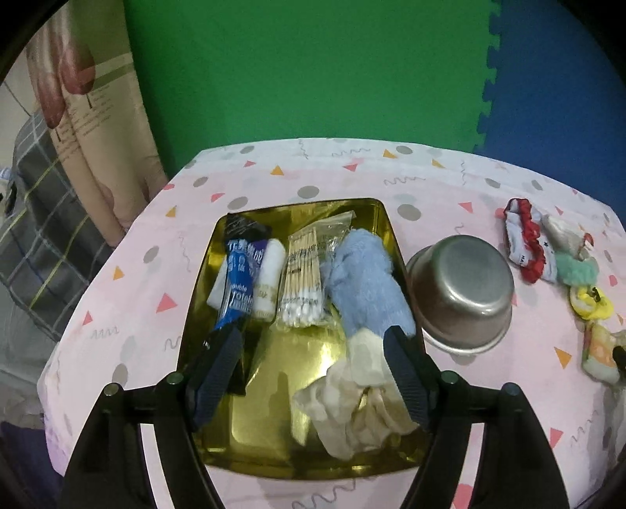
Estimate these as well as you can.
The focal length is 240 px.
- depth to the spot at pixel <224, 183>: 38.3 centimeters.
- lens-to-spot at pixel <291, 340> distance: 20.6 centimeters.
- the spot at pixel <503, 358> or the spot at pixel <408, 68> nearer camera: The spot at pixel <503, 358>.
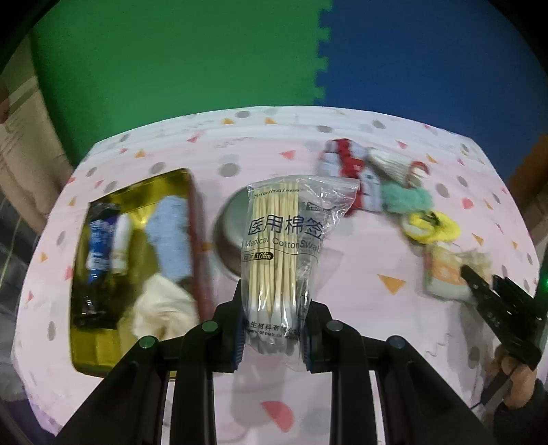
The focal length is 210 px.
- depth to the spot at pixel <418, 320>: 18.4 centimeters.
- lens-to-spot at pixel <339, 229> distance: 25.0 centimeters.
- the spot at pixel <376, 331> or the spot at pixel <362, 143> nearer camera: The spot at pixel <376, 331>.
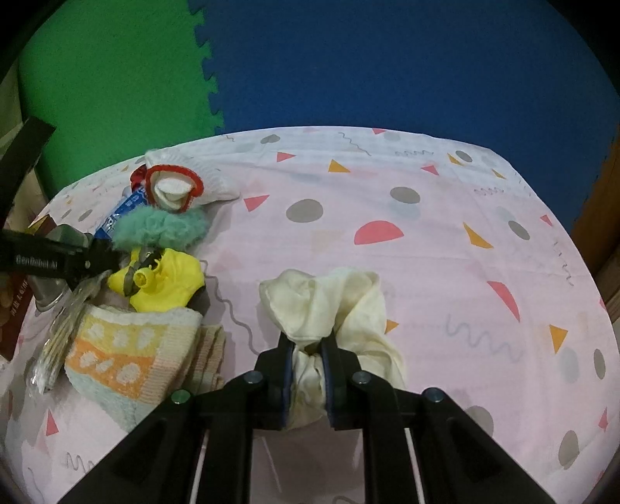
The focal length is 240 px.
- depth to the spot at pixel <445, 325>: 12.6 centimeters.
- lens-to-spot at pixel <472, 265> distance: 15.4 centimeters.
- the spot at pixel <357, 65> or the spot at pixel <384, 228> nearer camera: The spot at pixel <384, 228>.
